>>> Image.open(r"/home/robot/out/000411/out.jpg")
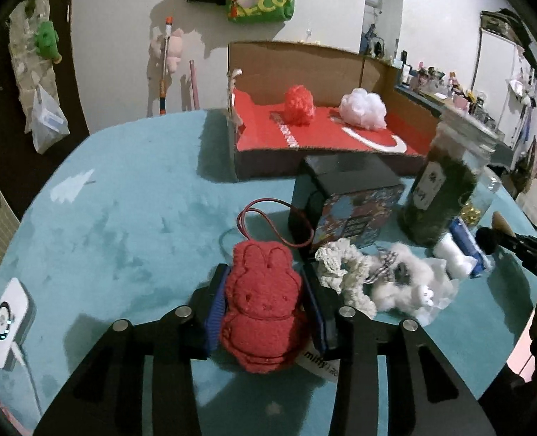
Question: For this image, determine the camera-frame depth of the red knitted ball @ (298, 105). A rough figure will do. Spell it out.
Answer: Two hundred ninety-eight millimetres

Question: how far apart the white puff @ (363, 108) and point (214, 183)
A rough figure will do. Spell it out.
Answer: Two hundred ninety millimetres

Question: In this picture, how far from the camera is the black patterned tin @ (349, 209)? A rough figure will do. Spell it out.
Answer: One hundred twenty-five millimetres

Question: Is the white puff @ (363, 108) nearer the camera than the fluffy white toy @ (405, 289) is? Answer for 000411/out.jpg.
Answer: No

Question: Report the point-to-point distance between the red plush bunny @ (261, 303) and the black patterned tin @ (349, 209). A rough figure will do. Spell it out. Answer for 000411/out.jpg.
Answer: Seventy-six millimetres

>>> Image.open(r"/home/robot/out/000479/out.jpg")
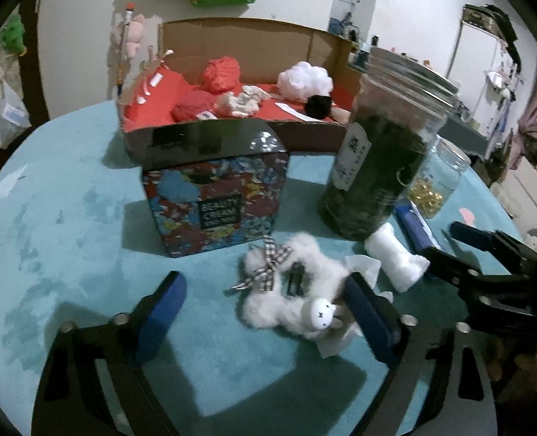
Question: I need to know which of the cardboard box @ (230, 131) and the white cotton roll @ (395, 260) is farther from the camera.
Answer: The white cotton roll

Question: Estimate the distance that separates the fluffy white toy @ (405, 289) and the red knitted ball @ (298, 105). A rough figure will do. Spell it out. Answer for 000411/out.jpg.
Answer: Two hundred eighty-seven millimetres

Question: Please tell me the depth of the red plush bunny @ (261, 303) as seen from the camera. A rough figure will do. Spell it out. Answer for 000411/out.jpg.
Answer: Eighty-nine millimetres

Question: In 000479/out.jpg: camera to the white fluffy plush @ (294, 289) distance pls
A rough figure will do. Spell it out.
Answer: One hundred seven millimetres

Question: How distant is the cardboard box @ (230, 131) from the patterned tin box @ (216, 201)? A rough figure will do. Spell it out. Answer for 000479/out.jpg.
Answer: Thirty-six millimetres

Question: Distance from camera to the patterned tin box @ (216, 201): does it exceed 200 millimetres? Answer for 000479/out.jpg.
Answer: No

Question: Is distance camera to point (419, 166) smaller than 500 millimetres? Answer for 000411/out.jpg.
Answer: Yes

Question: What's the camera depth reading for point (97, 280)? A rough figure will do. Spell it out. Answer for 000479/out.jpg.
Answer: Ninety-nine millimetres

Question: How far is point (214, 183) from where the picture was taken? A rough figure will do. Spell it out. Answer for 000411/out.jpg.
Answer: Two hundred fifteen millimetres

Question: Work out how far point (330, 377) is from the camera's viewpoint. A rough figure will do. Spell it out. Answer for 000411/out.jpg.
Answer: Eighty-nine millimetres

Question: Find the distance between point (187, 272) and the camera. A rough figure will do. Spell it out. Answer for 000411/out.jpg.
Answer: One hundred forty-five millimetres

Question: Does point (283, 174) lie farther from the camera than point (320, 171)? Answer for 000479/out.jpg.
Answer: No

